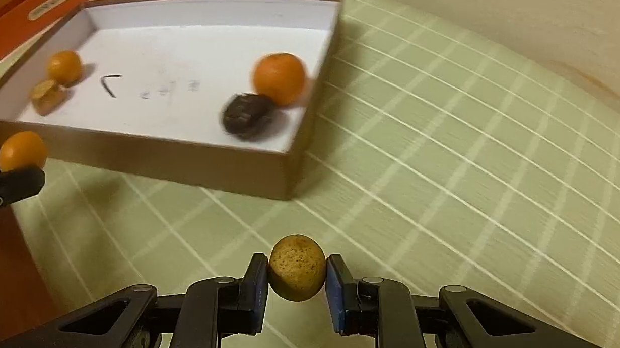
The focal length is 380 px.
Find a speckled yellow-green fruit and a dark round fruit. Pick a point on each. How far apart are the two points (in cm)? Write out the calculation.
Speckled yellow-green fruit: at (296, 271), depth ~ 12.7 cm
Dark round fruit: at (248, 115), depth ~ 25.3 cm
Gap in the image plane ~ 8.0 cm
Depth gap = 25.3 - 12.7 = 12.6 cm
Total distance = sqrt(gap in the image plane**2 + depth gap**2) = sqrt(8.0**2 + 12.6**2) = 14.9 cm
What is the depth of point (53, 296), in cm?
19.9
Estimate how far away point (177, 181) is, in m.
0.250
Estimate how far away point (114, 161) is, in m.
0.252
